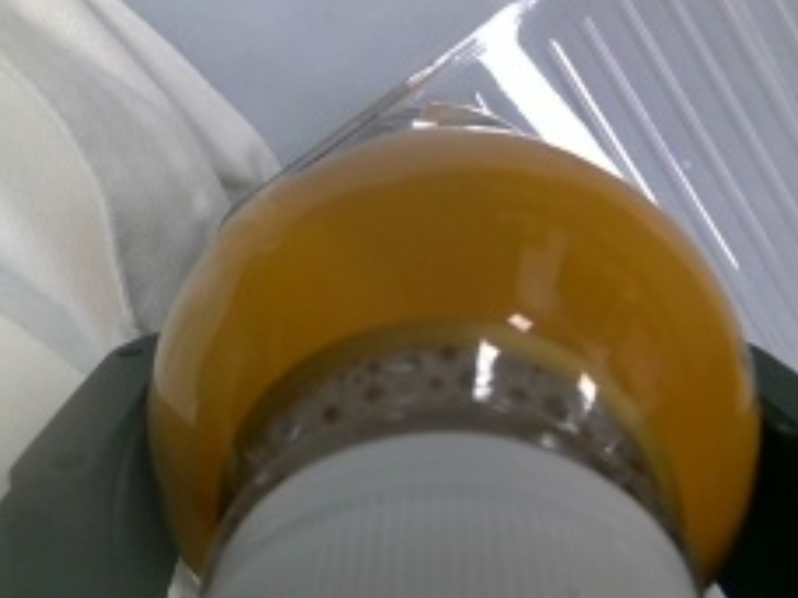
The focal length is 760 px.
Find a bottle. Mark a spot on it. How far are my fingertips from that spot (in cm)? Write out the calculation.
Where the fingertips would meet: at (415, 375), depth ≈ 11.2 cm
Bottle: at (456, 417), depth ≈ 6.5 cm
Ahead = object depth - fingertip depth = 6.5 - 11.2 = -4.7 cm
Right of the fingertips ≈ 0.0 cm
Down from the fingertips ≈ 0.1 cm
Straight-line distance = √(ahead² + right² + down²) = √((-4.7)² + 0.0² + 0.1²) = 4.7 cm
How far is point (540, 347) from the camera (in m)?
0.07
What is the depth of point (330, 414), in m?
0.07
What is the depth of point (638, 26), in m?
0.19
